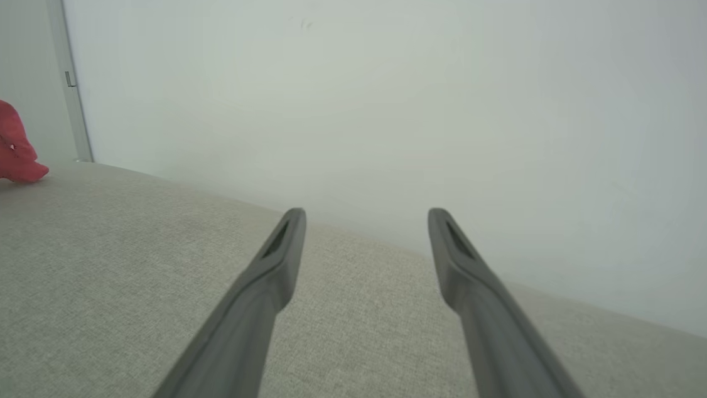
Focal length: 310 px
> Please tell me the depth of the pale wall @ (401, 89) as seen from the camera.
18.5 in
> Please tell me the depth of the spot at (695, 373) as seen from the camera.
8.7 in
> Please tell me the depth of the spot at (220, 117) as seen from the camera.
24.4 in
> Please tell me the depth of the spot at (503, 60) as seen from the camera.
16.1 in
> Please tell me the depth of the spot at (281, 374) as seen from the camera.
7.2 in
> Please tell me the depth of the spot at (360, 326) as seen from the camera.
8.9 in
